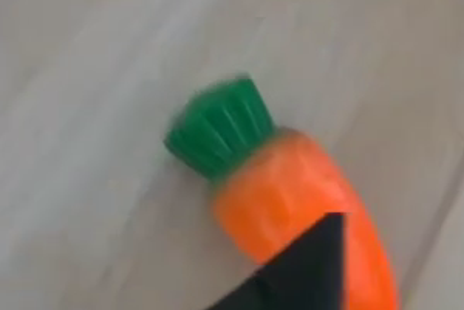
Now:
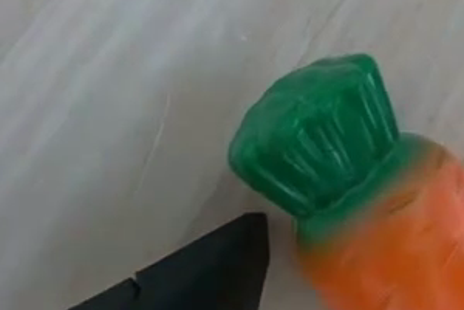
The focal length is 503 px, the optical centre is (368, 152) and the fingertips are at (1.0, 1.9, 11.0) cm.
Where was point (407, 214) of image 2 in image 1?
[268, 165]
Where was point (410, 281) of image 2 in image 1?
[270, 205]
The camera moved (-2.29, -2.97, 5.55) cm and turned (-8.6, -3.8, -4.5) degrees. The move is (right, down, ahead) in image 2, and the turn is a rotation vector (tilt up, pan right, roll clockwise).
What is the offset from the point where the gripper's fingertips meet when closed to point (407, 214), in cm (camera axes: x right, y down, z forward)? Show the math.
Match in image 1: (268, 165)
Lens distortion: small
With the camera's turn undone = (268, 165) rotated by (8.6, 3.8, 4.5) degrees = (304, 83)
Disparity in y = 83 - 214 = -131 px
Pixels from centre = 83 - 152 = -69 px
Depth = (focal length * move down - pixels from centre * move ahead) / disparity = (503 * (-2.97) - (-69) * 5.55) / (-131) = (-1493.91 - (-382.95)) / (-131) = -1110.96 / (-131) = 8.5 cm
Right of the camera = (x - centre x) * depth / focal length = (407 - 368) * 8.5 / 503 = 0.7 cm
Down from the camera = (y - centre y) * depth / focal length = (214 - 152) * 8.5 / 503 = 1.0 cm
Offset = (right, down, depth) - fingertips = (0.7, 1.0, 8.5) - (1.0, 1.9, 11.0) = (-0.3, -0.9, -2.5) cm
Between the fingers? maybe
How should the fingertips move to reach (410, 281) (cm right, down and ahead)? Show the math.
Match in image 1: (270, 205)
Lens distortion: small
With the camera's turn undone = (270, 205) rotated by (8.6, 3.8, 4.5) degrees = (304, 123)
Disparity in y = 123 - 281 = -158 px
Pixels from centre = 123 - 152 = -29 px
Depth = (focal length * move down - pixels from centre * move ahead) / disparity = (503 * (-2.97) - (-29) * 5.55) / (-158) = (-1493.91 - (-160.95)) / (-158) = -1332.96 / (-158) = 8.4 cm
Right of the camera = (x - centre x) * depth / focal length = (410 - 368) * 8.4 / 503 = 0.7 cm
Down from the camera = (y - centre y) * depth / focal length = (281 - 152) * 8.4 / 503 = 2.2 cm
Offset = (right, down, depth) - fingertips = (0.7, 2.2, 8.4) - (1.0, 1.9, 11.0) = (-0.3, 0.3, -2.6) cm
Between the fingers? yes
